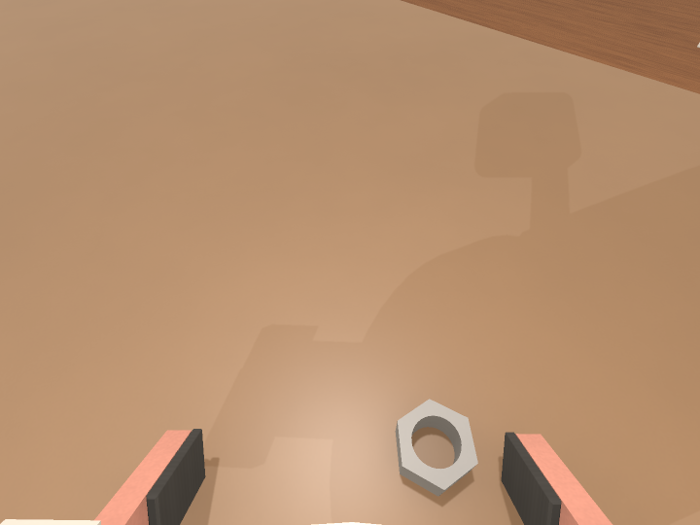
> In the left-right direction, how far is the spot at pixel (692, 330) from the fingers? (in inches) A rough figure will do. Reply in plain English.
Relative to the jaws, the side-to-side position of the spot at pixel (692, 330) is 5 inches right.
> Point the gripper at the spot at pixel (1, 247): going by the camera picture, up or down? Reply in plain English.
Aiming the end effector at the spot at pixel (1, 247) requires, in the camera image, a move up.
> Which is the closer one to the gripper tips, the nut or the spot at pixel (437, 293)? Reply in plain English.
Between the nut and the spot at pixel (437, 293), my fingertips are closest to the nut.
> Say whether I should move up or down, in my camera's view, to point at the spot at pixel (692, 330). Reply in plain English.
In the camera picture, the jaws need to travel toward the spot at pixel (692, 330) by going up.
